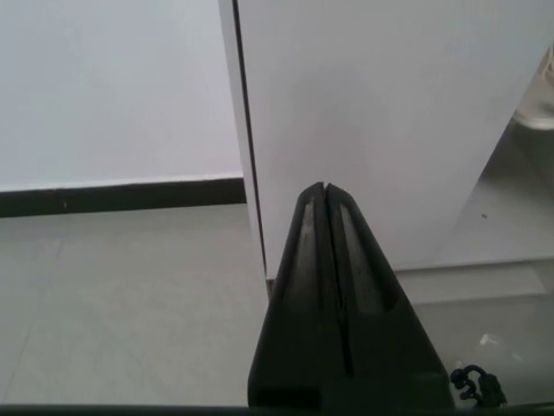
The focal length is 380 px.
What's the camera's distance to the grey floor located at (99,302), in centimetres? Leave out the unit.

70.1

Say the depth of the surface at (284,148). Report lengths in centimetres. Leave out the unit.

37.1

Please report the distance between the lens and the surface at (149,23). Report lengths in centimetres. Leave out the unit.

54.9

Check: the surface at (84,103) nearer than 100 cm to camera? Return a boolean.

True

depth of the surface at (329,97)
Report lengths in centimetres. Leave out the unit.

33.1

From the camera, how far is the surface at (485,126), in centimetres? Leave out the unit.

36.8

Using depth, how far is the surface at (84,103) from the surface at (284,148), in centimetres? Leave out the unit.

43.7

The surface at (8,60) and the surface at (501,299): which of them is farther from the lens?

surface at (501,299)

